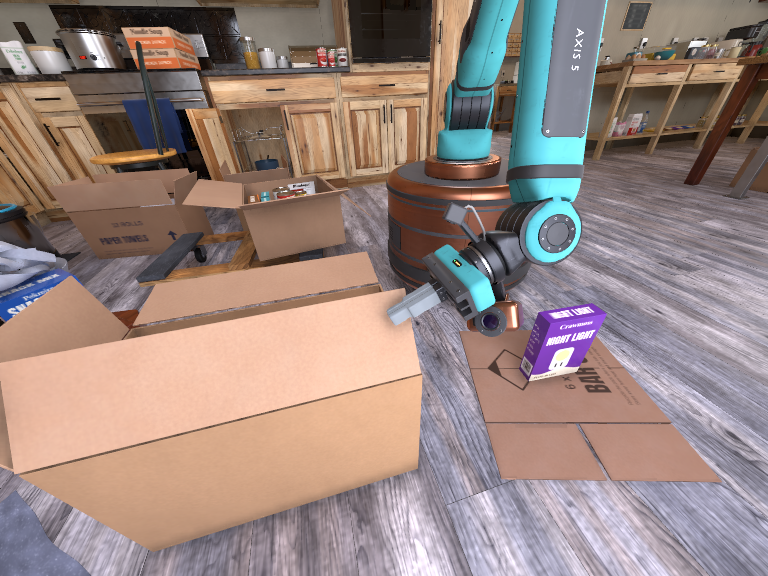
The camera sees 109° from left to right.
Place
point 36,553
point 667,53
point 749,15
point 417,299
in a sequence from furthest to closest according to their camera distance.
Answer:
1. point 749,15
2. point 667,53
3. point 36,553
4. point 417,299

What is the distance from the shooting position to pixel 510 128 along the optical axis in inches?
240.07

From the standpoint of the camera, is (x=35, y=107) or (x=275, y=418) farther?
(x=35, y=107)

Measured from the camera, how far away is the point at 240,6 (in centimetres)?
219.8

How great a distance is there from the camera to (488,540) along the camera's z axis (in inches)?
19.19

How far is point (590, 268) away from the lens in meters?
1.23

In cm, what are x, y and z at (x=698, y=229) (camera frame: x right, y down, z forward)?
(174.6, -32.5, 151.5)

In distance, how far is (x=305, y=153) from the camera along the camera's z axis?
2.32m

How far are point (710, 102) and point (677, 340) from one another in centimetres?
553.5

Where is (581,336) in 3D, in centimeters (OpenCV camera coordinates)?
(49.2, 12.1, 68.0)

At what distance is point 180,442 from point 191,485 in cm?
11.5

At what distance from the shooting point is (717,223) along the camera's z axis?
157.0cm

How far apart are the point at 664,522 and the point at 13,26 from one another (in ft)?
13.74

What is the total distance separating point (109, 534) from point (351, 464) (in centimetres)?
48.3

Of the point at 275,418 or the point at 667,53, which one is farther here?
the point at 667,53

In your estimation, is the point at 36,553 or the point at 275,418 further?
the point at 36,553

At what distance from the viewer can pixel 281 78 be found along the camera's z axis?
2038mm

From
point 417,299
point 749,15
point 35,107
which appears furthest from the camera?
point 749,15

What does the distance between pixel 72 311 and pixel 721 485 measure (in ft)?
4.03

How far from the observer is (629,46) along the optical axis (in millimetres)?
3183

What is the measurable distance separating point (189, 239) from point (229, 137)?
4.577ft

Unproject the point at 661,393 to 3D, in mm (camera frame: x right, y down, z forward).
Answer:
(720, 274, 708)

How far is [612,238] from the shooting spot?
1.47 meters
